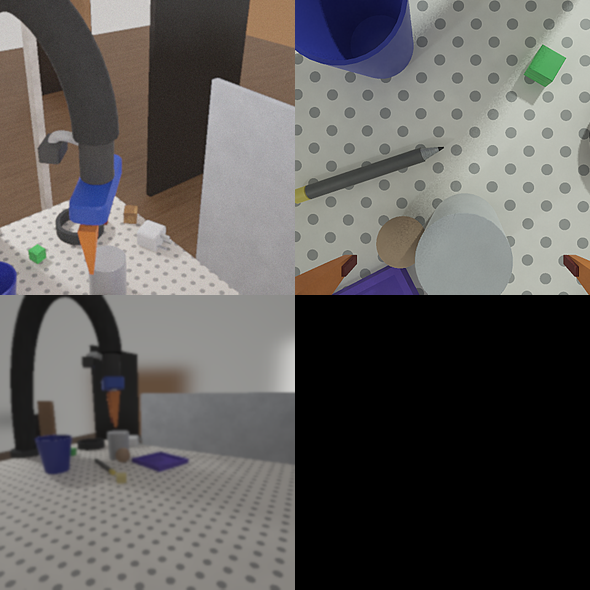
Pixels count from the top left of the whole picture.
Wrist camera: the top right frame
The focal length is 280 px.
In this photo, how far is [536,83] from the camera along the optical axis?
0.790ft

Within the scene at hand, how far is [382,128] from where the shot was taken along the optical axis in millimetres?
253

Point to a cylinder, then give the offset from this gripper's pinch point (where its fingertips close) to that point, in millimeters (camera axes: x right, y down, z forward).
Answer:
(464, 249), offset (4, 3, 22)

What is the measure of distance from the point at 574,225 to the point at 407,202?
0.15 m

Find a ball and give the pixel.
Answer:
(398, 241)

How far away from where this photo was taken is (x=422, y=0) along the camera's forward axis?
0.25 m

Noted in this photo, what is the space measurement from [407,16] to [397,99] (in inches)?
3.33

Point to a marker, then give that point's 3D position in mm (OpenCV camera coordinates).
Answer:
(363, 174), at (-66, 22, 241)

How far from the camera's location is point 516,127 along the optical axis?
0.24 metres

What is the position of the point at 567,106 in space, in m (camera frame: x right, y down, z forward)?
(0.108, -0.035, 0.238)

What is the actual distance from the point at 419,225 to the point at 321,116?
12.9cm

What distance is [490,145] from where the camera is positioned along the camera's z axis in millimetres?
244

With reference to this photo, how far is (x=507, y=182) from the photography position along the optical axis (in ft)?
0.80

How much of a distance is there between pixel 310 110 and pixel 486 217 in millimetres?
183

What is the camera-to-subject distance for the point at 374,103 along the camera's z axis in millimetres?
253

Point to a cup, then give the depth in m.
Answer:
(349, 33), 0.247 m

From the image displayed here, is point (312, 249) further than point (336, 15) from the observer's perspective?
Yes

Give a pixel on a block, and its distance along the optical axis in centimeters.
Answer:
(544, 66), 21.9 centimeters

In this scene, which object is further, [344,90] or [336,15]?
[344,90]

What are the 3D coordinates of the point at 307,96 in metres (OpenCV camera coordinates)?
(-0.119, -0.045, 0.258)

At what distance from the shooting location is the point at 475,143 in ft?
0.81
